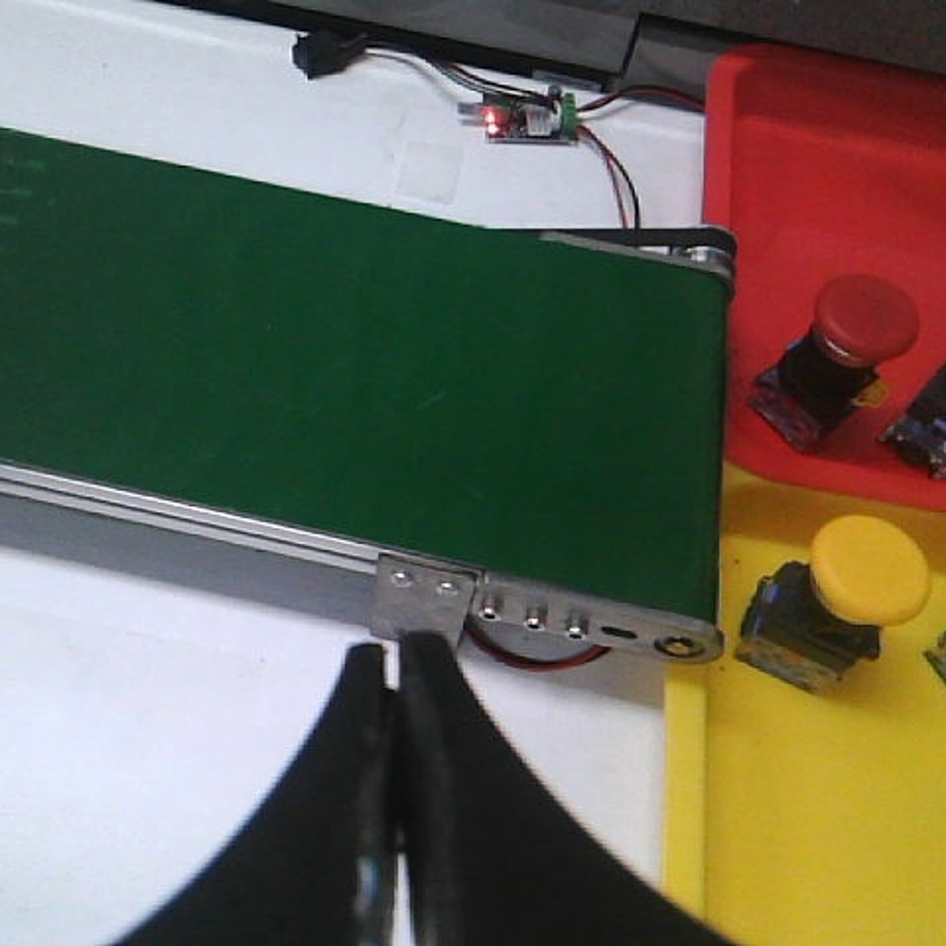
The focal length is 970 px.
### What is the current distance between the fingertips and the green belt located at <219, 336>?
25.5 cm.

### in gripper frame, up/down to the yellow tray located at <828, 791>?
16.6 cm down.

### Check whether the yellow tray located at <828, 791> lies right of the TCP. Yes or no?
Yes.

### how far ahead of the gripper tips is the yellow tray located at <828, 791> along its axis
18.8 cm.

